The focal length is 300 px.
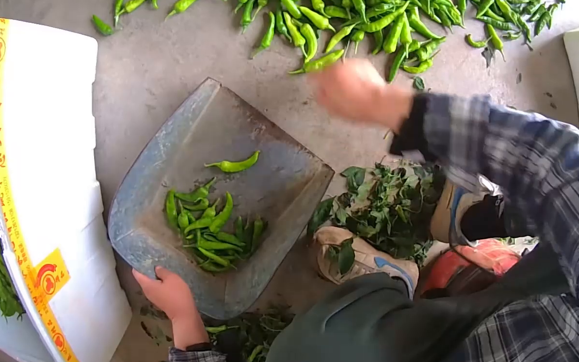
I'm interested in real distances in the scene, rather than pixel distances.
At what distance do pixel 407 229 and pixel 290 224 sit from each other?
230mm

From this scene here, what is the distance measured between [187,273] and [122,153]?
0.26 m

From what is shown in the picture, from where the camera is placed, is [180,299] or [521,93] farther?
[521,93]

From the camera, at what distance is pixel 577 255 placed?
134 millimetres

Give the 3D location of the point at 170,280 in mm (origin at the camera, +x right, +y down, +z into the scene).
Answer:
(-185, 150, 410)

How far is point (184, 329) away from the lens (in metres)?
0.37

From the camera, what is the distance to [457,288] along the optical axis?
483 millimetres

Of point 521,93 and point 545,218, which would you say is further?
point 521,93

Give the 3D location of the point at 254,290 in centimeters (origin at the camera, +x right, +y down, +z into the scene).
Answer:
(-6.2, 18.1, 47.2)

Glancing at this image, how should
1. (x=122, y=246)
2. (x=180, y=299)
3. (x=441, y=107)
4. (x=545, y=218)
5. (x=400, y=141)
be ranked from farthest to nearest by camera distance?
1. (x=122, y=246)
2. (x=180, y=299)
3. (x=400, y=141)
4. (x=441, y=107)
5. (x=545, y=218)

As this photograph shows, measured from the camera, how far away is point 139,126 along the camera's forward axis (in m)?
0.50

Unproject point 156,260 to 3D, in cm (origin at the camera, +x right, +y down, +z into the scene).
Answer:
(-24.1, 14.0, 48.2)

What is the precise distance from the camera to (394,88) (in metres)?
0.32

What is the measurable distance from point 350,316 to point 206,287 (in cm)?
38.4

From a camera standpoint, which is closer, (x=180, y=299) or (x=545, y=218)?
(x=545, y=218)

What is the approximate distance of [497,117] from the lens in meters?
0.23

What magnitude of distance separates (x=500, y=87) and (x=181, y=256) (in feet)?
2.42

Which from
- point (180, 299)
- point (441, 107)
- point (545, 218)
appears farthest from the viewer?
point (180, 299)

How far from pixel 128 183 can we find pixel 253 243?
24.7 cm

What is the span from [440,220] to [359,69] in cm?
35.1

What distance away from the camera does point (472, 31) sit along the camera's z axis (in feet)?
1.49

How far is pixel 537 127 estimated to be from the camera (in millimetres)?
204

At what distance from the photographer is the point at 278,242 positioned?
506mm
